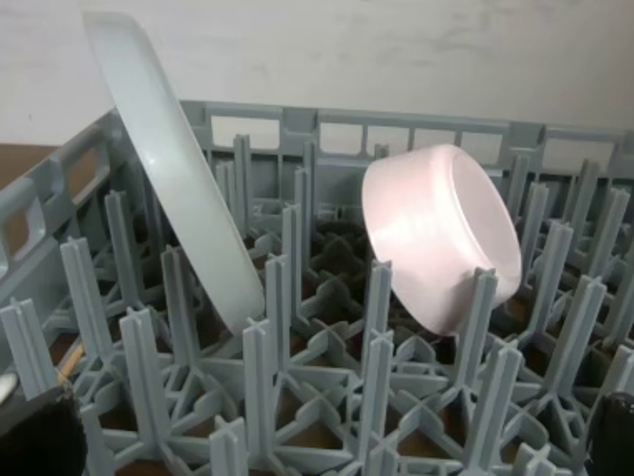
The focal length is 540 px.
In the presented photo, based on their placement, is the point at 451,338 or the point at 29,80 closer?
the point at 451,338

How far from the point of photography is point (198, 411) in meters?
0.28

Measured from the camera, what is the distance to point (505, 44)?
0.55 m

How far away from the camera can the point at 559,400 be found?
30.6 cm

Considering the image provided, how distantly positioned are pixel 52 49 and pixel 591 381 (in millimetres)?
592

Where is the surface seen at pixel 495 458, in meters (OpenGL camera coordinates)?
(0.086, -0.107, -0.261)

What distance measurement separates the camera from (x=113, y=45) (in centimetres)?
22.0

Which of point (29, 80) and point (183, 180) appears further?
point (29, 80)

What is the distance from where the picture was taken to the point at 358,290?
38.9cm

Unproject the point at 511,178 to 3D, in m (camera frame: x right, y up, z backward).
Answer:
(0.166, 0.050, -0.450)

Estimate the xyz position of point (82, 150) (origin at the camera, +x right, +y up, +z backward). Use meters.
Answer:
(-0.168, 0.063, -0.392)

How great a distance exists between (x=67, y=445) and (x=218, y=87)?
543 millimetres

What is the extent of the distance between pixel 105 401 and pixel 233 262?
4.79 inches

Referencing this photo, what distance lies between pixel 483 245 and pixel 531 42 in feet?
1.16

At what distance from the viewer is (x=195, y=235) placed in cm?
22.1

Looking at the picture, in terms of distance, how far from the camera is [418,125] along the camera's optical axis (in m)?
0.46

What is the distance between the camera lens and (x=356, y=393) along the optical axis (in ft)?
1.02

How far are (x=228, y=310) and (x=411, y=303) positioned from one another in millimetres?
106

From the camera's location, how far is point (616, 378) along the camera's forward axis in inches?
8.96

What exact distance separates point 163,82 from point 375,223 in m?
0.13

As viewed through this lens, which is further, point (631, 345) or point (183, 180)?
point (631, 345)

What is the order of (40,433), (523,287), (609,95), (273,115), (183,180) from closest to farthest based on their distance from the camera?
(40,433)
(183,180)
(523,287)
(273,115)
(609,95)

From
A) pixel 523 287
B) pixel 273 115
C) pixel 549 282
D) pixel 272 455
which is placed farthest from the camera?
pixel 273 115
